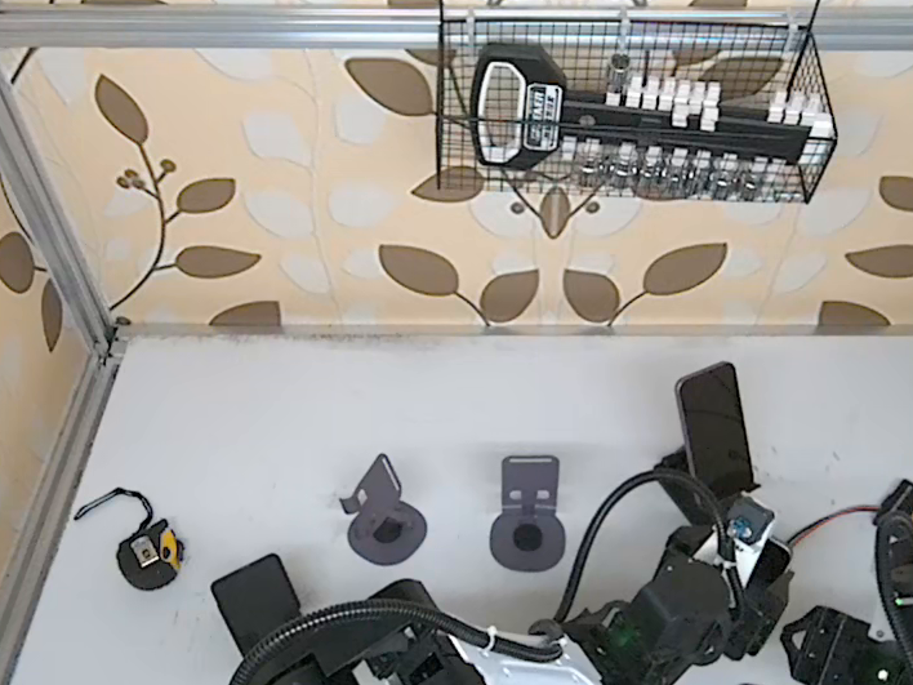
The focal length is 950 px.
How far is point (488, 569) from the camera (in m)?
1.01
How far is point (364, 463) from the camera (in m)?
0.98
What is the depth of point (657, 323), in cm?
124.8
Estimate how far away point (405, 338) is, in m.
1.23
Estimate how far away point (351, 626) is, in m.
0.56
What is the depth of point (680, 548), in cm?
84.2
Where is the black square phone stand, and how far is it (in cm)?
(257, 597), 88.1 cm
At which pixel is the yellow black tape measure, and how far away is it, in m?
(160, 551), 0.988 m
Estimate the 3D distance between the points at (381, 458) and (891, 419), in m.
0.63
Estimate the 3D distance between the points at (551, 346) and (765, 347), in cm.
27.6
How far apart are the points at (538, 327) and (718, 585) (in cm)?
61.9
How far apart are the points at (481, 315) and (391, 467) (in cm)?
36.0
